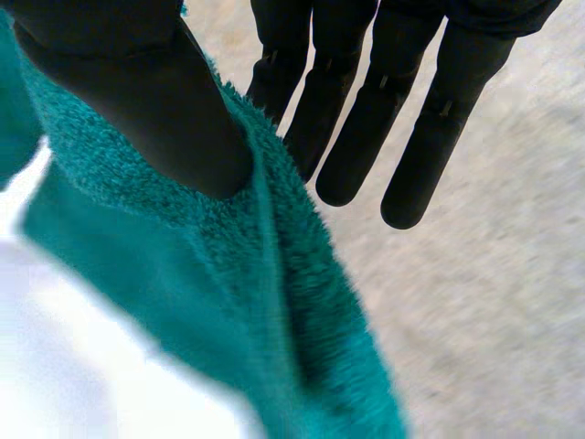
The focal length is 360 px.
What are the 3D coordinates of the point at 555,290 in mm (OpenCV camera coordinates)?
(393, 109, 527)

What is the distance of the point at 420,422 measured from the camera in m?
0.577

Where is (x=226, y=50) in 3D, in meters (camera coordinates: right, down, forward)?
(-0.124, -0.327, 0.708)

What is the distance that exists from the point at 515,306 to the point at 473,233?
12.4cm

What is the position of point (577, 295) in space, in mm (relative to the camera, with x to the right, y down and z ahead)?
(417, 115, 517)

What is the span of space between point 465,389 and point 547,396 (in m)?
0.108

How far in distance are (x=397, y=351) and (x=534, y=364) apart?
197mm

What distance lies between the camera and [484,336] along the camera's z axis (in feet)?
1.817

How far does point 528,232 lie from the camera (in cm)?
54.3

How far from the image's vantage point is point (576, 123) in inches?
20.81

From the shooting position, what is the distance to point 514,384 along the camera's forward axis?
53.8 cm

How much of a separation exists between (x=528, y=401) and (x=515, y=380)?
0.032 meters

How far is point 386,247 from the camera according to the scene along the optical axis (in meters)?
0.604

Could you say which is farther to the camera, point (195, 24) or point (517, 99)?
point (195, 24)

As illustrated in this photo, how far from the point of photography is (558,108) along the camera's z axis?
537 millimetres

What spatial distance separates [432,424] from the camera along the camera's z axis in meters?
0.570

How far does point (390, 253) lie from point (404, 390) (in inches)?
8.89

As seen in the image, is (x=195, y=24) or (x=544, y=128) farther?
(x=195, y=24)

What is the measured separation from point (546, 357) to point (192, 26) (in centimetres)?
85.8

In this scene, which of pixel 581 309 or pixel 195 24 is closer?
pixel 581 309

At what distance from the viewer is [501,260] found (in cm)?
55.3
